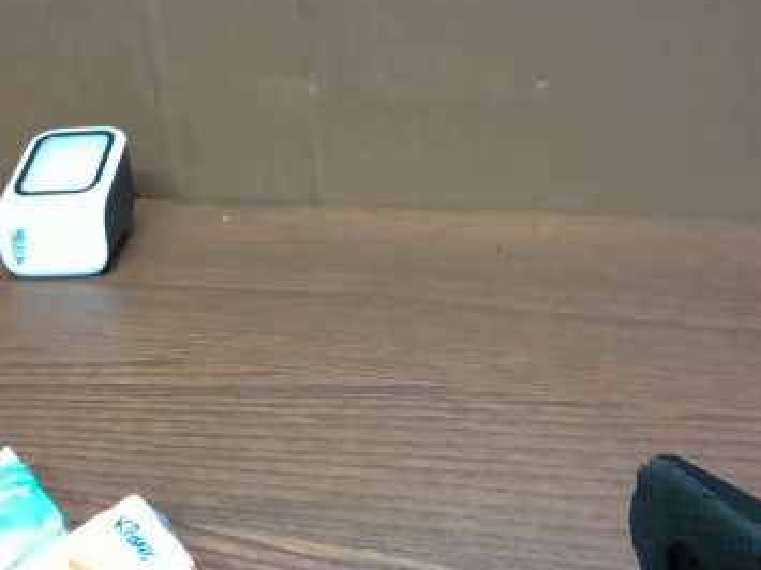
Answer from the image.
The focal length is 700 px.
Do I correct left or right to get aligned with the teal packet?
left
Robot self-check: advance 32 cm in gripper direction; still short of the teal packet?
no
